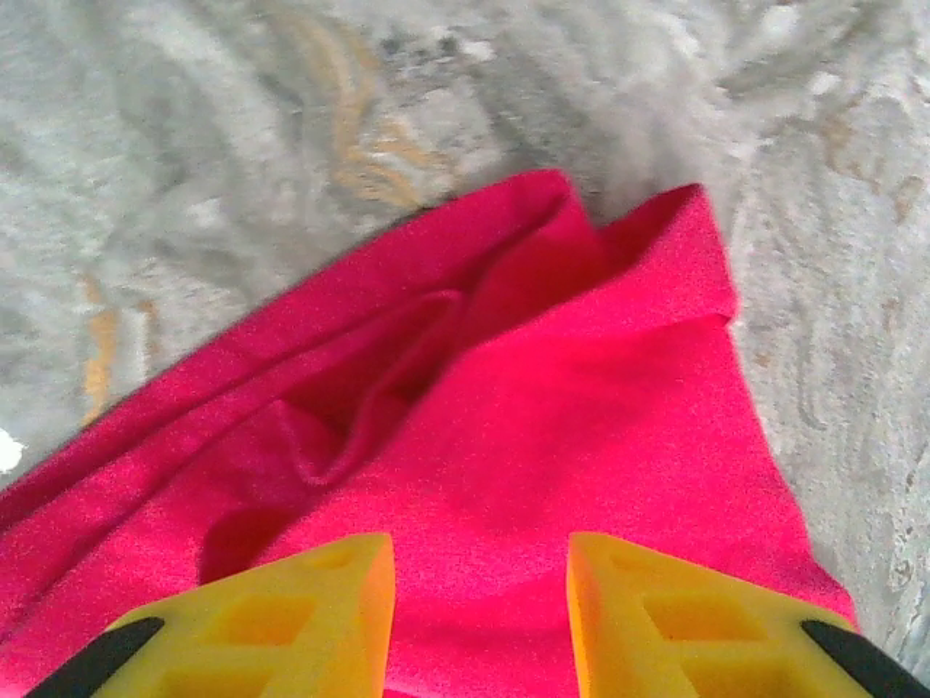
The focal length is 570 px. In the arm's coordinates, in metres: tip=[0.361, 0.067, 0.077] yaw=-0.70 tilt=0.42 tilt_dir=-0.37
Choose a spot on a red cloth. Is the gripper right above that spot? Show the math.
Red cloth: pixel (509, 377)
Spot straight below the gripper: (431, 489)
Offset right in the picture ≈ 0.021 m
Offset up in the picture ≈ 0.018 m
Picture right, in the arm's axes = (cos(yaw), sin(yaw)) = (cos(-0.70), sin(-0.70)) = (0.765, -0.644)
Picture up, in the arm's axes = (-sin(yaw), cos(yaw)) = (0.644, 0.765)
Move = offset right × picture right + offset up × picture up = 0.021 × (0.765, -0.644) + 0.018 × (0.644, 0.765) = (0.028, 0.000) m
Target = tip + move = (0.361, 0.067) + (0.028, 0.000) = (0.389, 0.067) m
Distance to move = √(0.028² + 0.000²) = 0.028 m
Lined up (within 0.02 m)? 0.028 ≥ 0.02, so no
